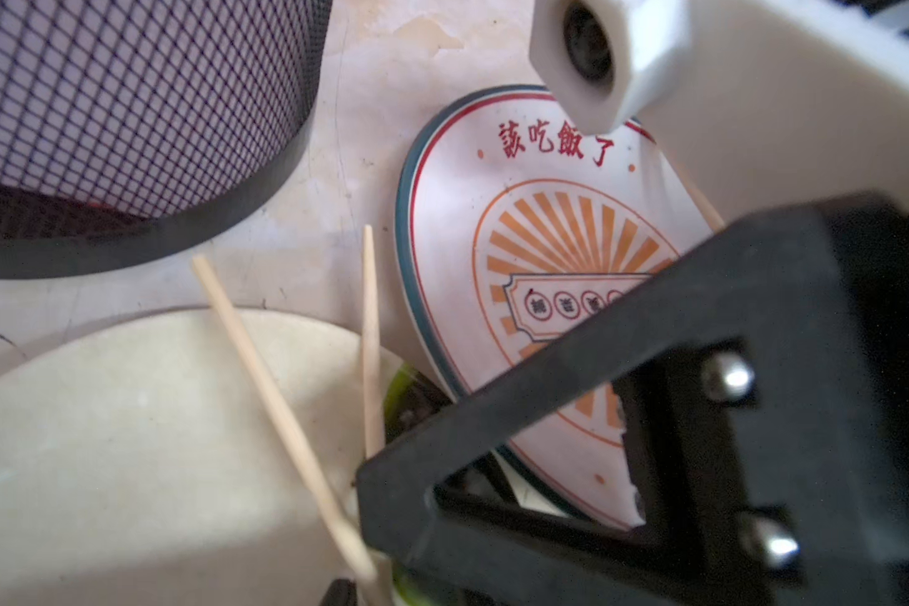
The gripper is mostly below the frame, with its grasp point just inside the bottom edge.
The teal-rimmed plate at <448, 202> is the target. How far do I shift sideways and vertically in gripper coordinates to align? 0.018 m right, then 0.065 m up.
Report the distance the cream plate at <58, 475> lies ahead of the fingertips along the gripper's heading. 0.014 m.
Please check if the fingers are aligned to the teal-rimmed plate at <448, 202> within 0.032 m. No.
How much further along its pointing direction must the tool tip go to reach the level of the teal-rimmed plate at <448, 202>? 0.115 m.
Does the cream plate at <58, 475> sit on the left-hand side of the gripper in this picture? Yes.
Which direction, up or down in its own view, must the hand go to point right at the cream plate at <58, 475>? Up.
